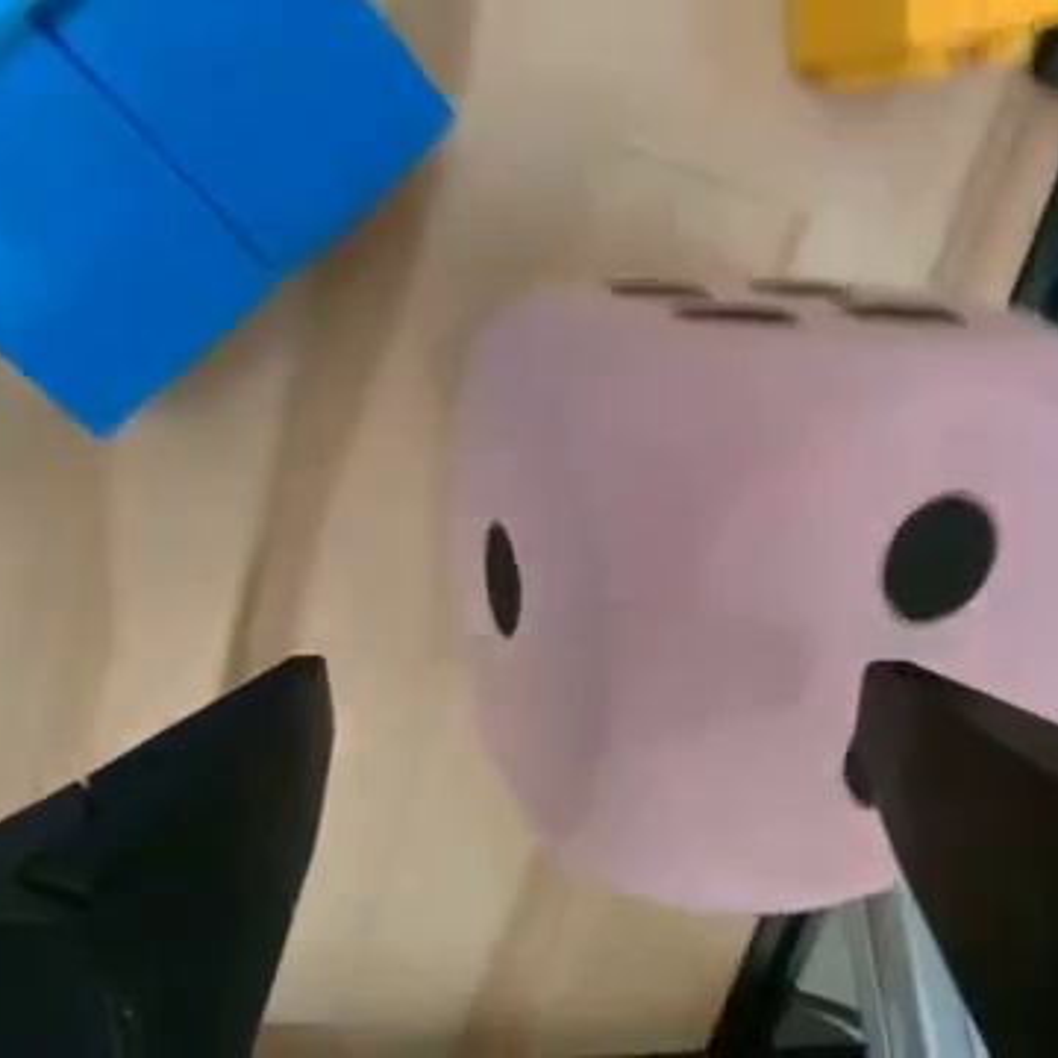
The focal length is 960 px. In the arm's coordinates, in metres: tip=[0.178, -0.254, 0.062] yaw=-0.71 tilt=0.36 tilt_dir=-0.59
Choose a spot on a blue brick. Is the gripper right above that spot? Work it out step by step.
Blue brick: pixel (74, 148)
Spot straight below the gripper: (533, 625)
Error right in the image ≈ -0.052 m
Error up in the image ≈ 0.062 m
Image right, in the arm's axes = (cos(yaw), sin(yaw)) = (cos(-0.71), sin(-0.71)) = (0.758, -0.652)
Image up, in the arm's axes = (-sin(yaw), cos(yaw)) = (0.652, 0.758)
Move = error right × image right + error up × image up = -0.052 × (0.758, -0.652) + 0.062 × (0.652, 0.758) = (0.001, 0.081) m
New position = tip + move = (0.178, -0.254) + (0.001, 0.081) = (0.179, -0.173) m
Distance to move = √(0.001² + 0.081²) = 0.081 m
Lined up (within 0.02 m)? 0.081 ≥ 0.02, so no
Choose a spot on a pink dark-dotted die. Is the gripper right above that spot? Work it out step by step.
Pink dark-dotted die: pixel (783, 589)
Spot straight below the gripper: (533, 625)
Error right in the image ≈ 0.024 m
Error up in the image ≈ 0.011 m
Image right, in the arm's axes = (cos(yaw), sin(yaw)) = (cos(-0.71), sin(-0.71)) = (0.758, -0.652)
Image up, in the arm's axes = (-sin(yaw), cos(yaw)) = (0.652, 0.758)
Move = error right × image right + error up × image up = 0.024 × (0.758, -0.652) + 0.011 × (0.652, 0.758) = (0.025, -0.007) m
New position = tip + move = (0.178, -0.254) + (0.025, -0.007) = (0.203, -0.261) m
Distance to move = √(0.025² + (-0.007)²) = 0.026 m
Lined up (within 0.02 m)? 0.026 ≥ 0.02, so no
